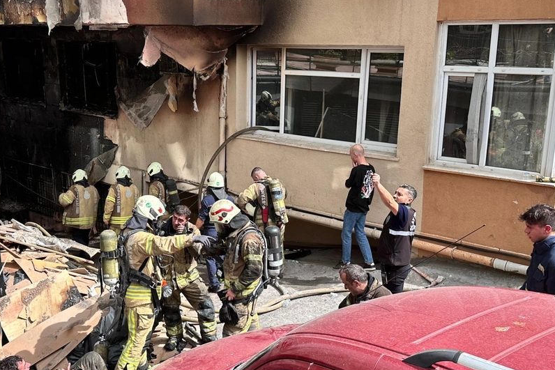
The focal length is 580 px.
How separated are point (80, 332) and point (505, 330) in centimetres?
530

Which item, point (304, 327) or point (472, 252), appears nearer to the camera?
point (304, 327)

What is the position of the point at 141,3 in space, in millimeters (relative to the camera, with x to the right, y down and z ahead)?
(-2115, -2826, 8814)

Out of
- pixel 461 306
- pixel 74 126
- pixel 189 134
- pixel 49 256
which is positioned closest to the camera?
pixel 461 306

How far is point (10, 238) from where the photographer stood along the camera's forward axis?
9140 millimetres

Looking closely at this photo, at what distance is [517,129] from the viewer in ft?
25.3

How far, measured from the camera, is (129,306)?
6062 millimetres

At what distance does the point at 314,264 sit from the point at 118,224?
3.74 meters

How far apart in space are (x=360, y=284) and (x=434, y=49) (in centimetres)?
416

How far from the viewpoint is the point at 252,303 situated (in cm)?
645

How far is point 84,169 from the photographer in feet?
43.3

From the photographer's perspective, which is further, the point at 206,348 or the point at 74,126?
the point at 74,126

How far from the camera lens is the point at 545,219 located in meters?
4.57

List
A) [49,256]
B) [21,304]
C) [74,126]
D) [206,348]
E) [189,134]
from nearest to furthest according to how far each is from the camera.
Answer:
1. [206,348]
2. [21,304]
3. [49,256]
4. [189,134]
5. [74,126]

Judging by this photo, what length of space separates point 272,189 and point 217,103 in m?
2.64

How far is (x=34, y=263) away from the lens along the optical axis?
27.4 feet

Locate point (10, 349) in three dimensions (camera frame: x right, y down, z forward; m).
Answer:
(-2.76, 1.71, 5.83)

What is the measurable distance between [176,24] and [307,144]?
108 inches

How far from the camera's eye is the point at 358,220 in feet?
27.0

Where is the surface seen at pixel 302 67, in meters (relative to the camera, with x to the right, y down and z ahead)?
(0.40, -1.87, 9.30)

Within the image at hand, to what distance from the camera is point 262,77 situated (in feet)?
32.1

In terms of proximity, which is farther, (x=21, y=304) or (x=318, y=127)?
(x=318, y=127)

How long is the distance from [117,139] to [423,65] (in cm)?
705
